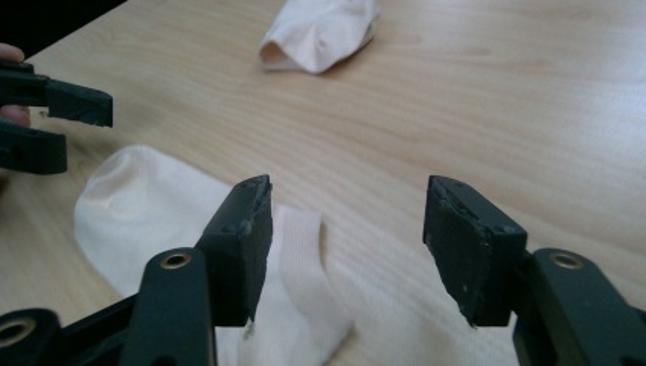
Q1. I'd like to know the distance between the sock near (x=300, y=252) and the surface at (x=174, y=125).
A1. 15.6 cm

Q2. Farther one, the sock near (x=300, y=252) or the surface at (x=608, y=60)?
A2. the surface at (x=608, y=60)

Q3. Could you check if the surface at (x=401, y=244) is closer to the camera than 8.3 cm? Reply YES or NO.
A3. NO

